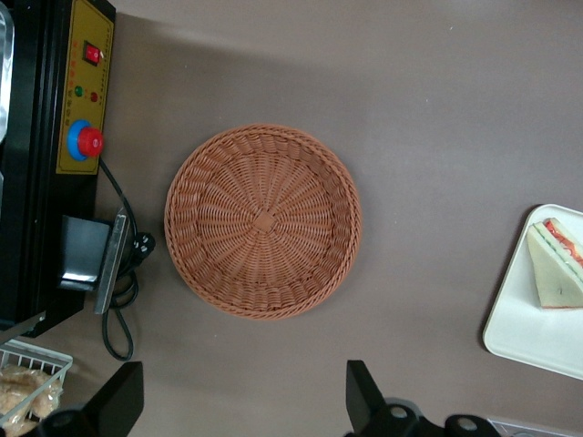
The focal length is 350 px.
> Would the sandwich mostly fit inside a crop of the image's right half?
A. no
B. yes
B.
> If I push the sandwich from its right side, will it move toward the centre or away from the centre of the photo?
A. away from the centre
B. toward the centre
B.
